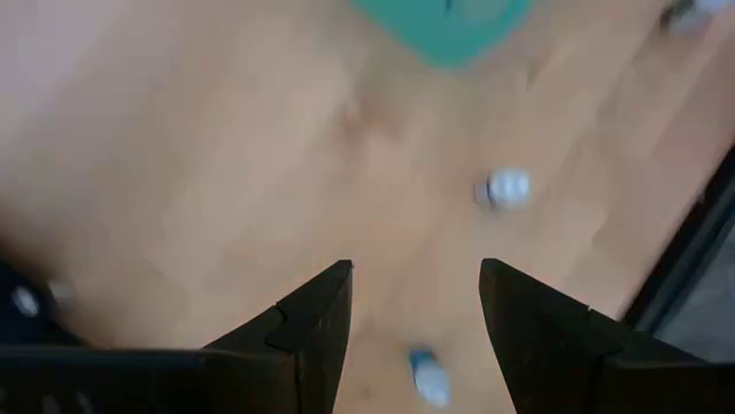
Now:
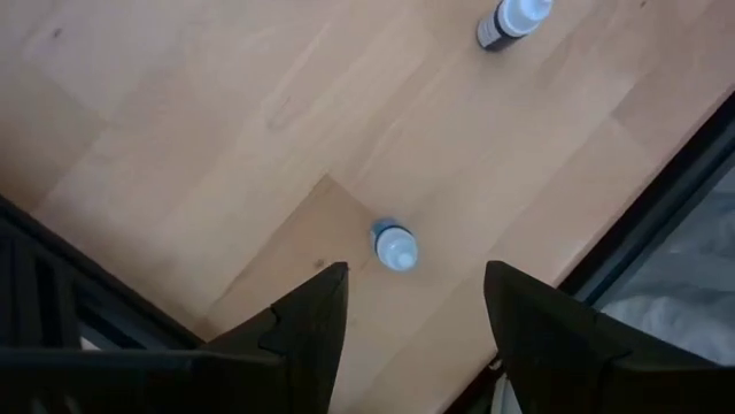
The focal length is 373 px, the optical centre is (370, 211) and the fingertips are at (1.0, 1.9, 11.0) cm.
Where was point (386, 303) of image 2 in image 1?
out of view
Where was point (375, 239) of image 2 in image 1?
[411, 367]
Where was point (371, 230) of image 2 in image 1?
[408, 360]
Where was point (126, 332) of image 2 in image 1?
out of view
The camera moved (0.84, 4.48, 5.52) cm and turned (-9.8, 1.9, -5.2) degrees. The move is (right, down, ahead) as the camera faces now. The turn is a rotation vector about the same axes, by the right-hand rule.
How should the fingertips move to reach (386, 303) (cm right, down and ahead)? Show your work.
In image 1: out of view, so can't triangulate
Estimated depth ≈ 20.6 cm
Right of the camera = (x - centre x) · depth / focal length = (386 - 370) · 20.6 / 373 = 0.9 cm
Down from the camera = (y - centre y) · depth / focal length = (303 - 211) · 20.6 / 373 = 5.1 cm
Offset = (right, down, depth) - fingertips = (0.9, 5.1, 20.6) - (1.0, 1.9, 11.0) = (-0.1, 3.2, 9.6) cm
If I closed now, would that point be between the fingertips? no
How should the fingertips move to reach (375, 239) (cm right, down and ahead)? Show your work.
In image 1: (411, 367)
Lens distortion: small
With the camera's turn undone = (411, 367) rotated by (9.8, -1.9, 5.2) degrees = (386, 298)
Parallax in y = 298 - 239 = 59 px
Pixels from centre = 298 - 211 = 87 px
Depth = (focal length · move down - pixels from centre · move ahead) / parallax = (373 · 4.48 - 87 · 5.52) / 59 = (1671.04 - 480.24) / 59 = 1190.8 / 59 = 20.2 cm
Right of the camera = (x - centre x) · depth / focal length = (375 - 370) · 20.2 / 373 = 0.3 cm
Down from the camera = (y - centre y) · depth / focal length = (239 - 211) · 20.2 / 373 = 1.5 cm
Offset = (right, down, depth) - fingertips = (0.3, 1.5, 20.2) - (1.0, 1.9, 11.0) = (-0.7, -0.4, 9.2) cm
If I closed now, would that point be between the fingertips? no
